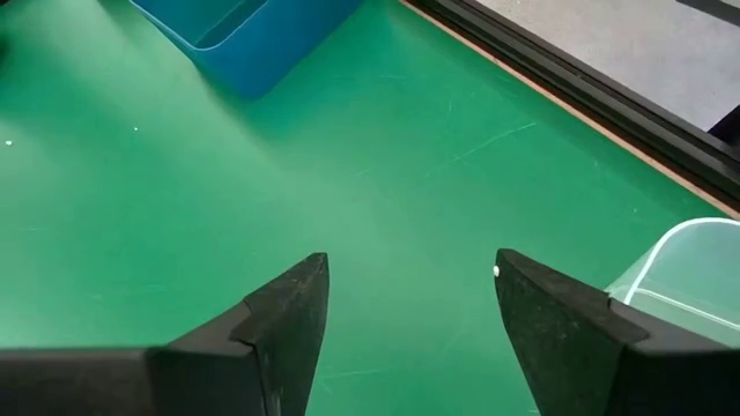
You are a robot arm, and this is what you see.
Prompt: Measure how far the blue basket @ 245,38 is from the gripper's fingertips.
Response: Around 245mm.

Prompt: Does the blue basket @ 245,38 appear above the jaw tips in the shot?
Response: Yes.

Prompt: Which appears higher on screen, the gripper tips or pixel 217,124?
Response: Pixel 217,124.

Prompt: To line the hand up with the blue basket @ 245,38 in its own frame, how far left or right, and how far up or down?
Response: 103mm to the left, then 75mm up.

